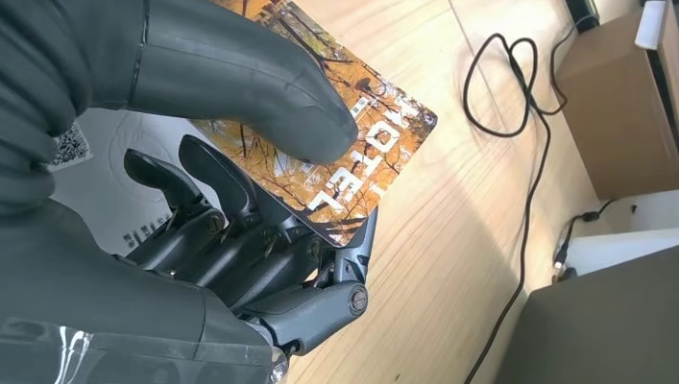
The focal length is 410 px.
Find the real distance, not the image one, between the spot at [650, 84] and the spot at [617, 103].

4.5 cm

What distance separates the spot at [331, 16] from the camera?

33.5 cm

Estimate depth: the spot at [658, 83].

57.5 cm

